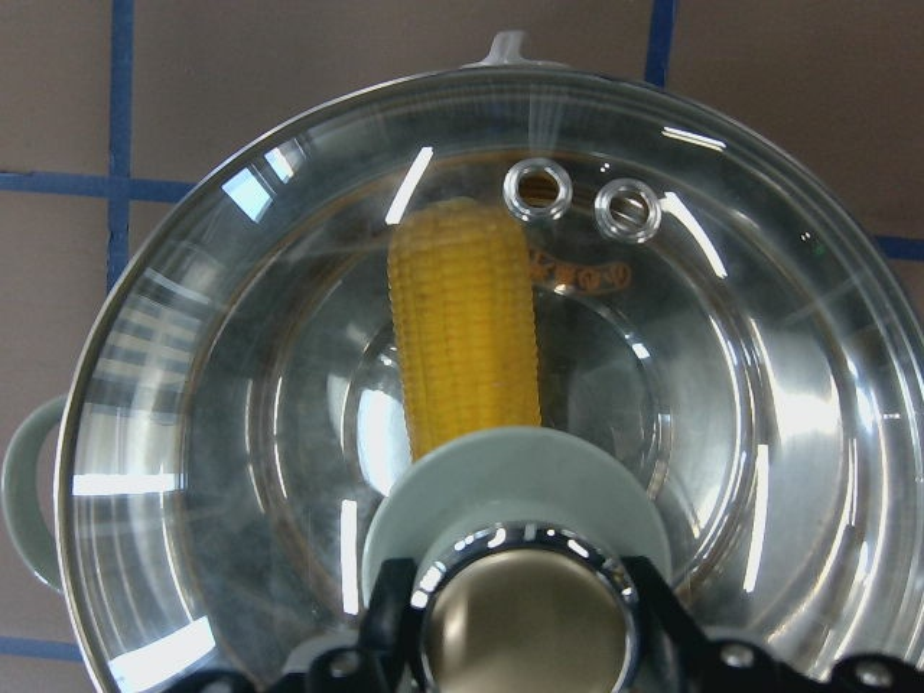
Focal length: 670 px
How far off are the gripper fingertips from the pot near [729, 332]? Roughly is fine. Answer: Close to 12 centimetres.
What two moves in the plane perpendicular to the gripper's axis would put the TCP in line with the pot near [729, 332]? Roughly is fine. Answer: Move the gripper 8 centimetres to the right and 6 centimetres up.
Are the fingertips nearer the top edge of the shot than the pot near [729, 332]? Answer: No.
